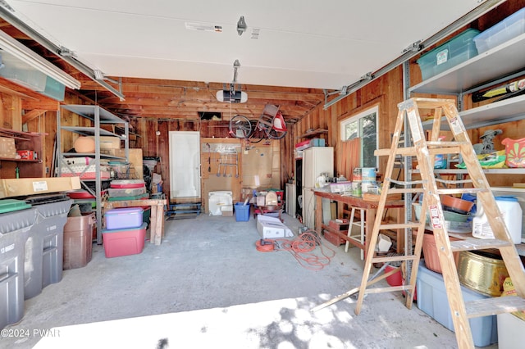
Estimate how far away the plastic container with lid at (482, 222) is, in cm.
127.4
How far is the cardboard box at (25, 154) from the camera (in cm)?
252.9
